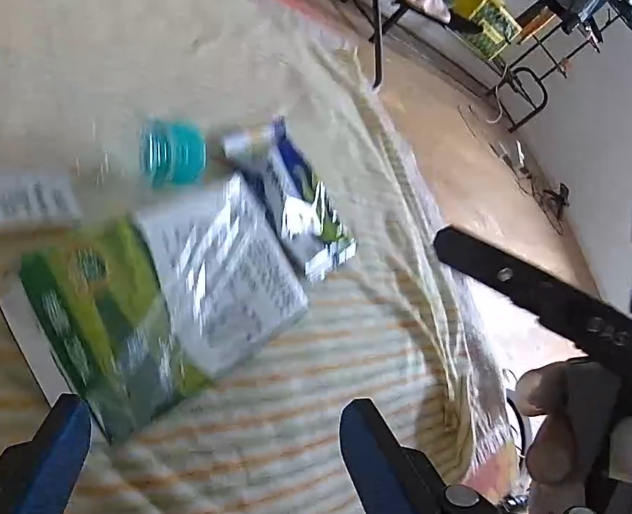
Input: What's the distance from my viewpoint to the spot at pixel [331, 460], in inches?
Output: 8.8 inches
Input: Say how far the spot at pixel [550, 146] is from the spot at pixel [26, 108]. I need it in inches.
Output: 120.7 inches
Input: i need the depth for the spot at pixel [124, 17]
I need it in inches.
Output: 10.7 inches
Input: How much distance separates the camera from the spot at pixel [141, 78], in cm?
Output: 25.3 centimeters
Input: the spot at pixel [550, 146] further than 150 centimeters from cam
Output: yes
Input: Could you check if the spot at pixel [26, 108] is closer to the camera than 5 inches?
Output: no
